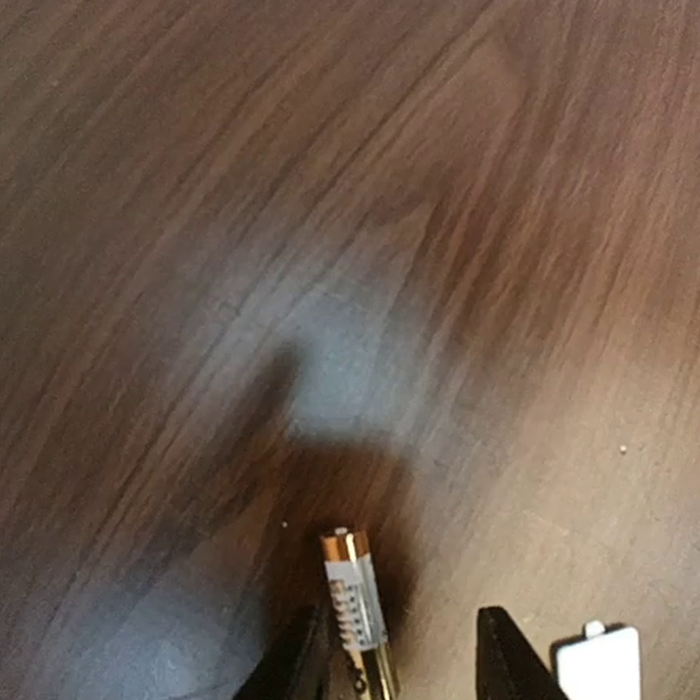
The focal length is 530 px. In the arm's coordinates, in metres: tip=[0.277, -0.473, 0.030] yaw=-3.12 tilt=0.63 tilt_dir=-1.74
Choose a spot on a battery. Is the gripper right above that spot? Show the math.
Battery: at (346, 547)
Going straight down, the gripper lands at: (388, 597)
Error right in the image ≈ -0.010 m
Error up in the image ≈ 0.013 m
Image right, in the arm's axes = (cos(yaw), sin(yaw)) = (cos(-3.12), sin(-3.12)) = (-1.000, -0.022)
Image up, in the arm's axes = (-sin(yaw), cos(yaw)) = (0.022, -1.000)
Move = error right * image right + error up * image up = -0.010 * (-1.000, -0.022) + 0.013 * (0.022, -1.000) = (0.010, -0.013) m
Target = tip + move = (0.277, -0.473) + (0.010, -0.013) = (0.287, -0.486) m
Length of the move = sqrt(0.010^2 + (-0.013)^2) = 0.016 m
Lined up (within 0.02 m)? 0.016 < 0.02, so yes
